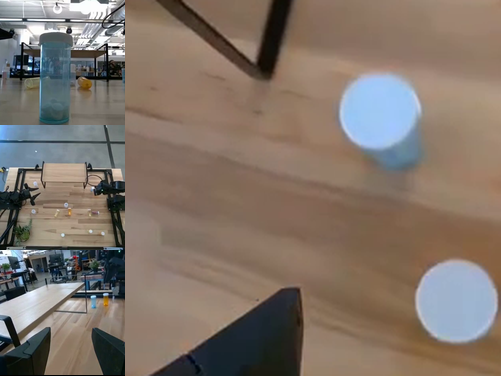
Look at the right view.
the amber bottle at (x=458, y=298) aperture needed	2.6 cm
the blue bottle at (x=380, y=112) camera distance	17.2 cm
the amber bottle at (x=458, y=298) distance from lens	16.5 cm
